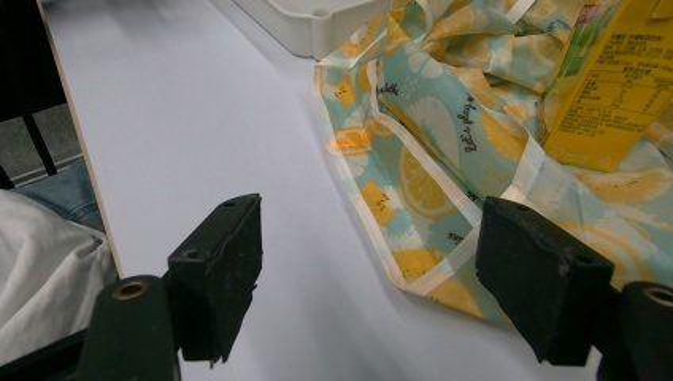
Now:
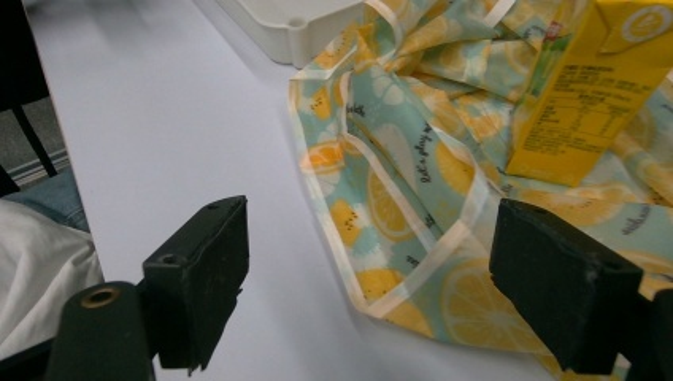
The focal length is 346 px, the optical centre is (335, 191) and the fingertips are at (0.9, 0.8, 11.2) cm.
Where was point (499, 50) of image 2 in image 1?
[523, 42]
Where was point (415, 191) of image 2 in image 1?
[455, 166]
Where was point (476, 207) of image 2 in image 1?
[532, 170]
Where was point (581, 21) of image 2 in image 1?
out of view
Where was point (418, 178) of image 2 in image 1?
[461, 149]
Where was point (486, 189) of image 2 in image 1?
[541, 151]
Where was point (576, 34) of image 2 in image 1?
[625, 1]
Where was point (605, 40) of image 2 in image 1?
[656, 5]
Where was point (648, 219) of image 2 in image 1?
out of view
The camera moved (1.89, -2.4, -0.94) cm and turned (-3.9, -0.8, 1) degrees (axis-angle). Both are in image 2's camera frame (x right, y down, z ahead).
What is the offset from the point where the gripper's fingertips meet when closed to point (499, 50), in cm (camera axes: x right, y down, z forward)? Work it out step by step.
In image 1: (523, 42)
Lens distortion: small
With the camera's turn undone = (523, 42) rotated by (3.9, 0.8, -1) degrees = (533, 8)
Parallax in y = 8 - 50 = -42 px
Pixels from centre = 8 - 191 = -183 px
Depth = (focal length * move down - pixels from centre * move ahead) / parallax = (346 * (-2.4) - (-183) * (-0.94)) / (-42) = (-830.4 - 172.02) / (-42) = -1002.42 / (-42) = 23.9 cm
Right of the camera: about 11.4 cm
Down from the camera: about -9.9 cm
Offset = (right, down, depth) - fingertips = (11.4, -9.9, 23.9) - (0.9, 0.8, 11.2) = (10.5, -10.7, 12.7) cm
Between the fingers? no
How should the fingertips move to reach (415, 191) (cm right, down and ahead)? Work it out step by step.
In image 1: (455, 166)
Lens distortion: small
With the camera's turn undone = (455, 166) rotated by (3.9, 0.8, -1) degrees = (461, 140)
Parallax in y = 140 - 191 = -51 px
Pixels from centre = 140 - 191 = -51 px
Depth = (focal length * move down - pixels from centre * move ahead) / parallax = (346 * (-2.4) - (-51) * (-0.94)) / (-51) = (-830.4 - 47.94) / (-51) = -878.34 / (-51) = 17.2 cm
Right of the camera = (x - centre x) * depth / focal length = (415 - 335) * 17.2 / 346 = 4.0 cm
Down from the camera = (y - centre y) * depth / focal length = (191 - 191) * 17.2 / 346 = 0.0 cm
Offset = (right, down, depth) - fingertips = (4.0, 0.0, 17.2) - (0.9, 0.8, 11.2) = (3.1, -0.8, 6.0) cm
Between the fingers? no
